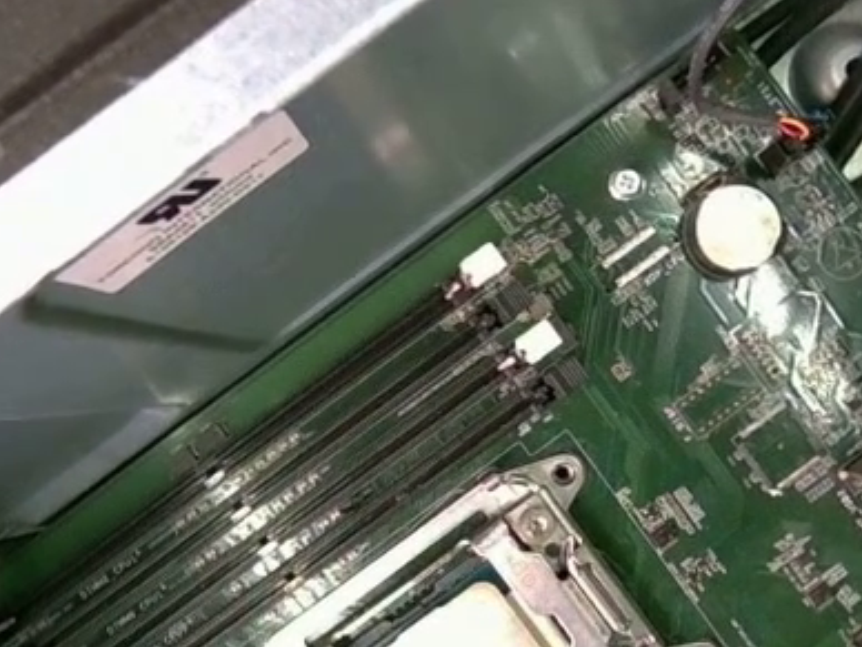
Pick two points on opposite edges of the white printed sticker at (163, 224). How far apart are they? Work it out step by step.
Physical span ≈ 3.0 cm
Edge pixels: (81, 286), (294, 126)
Apparent span = sqrt((294 - 81)^2 + (286 - 126)^2) = 266 px
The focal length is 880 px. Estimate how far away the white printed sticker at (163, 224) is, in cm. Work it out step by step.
Distance from the camera = focal length * physical span / apparent span = 880 * 3.0 / 266 = 9.9 cm
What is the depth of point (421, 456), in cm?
20.7
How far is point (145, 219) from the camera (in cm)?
9.4
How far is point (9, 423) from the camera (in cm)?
13.2
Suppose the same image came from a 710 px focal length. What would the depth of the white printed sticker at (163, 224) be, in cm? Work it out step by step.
Distance from the camera = focal length * physical span / apparent span = 710 * 3.0 / 266 = 8.0 cm
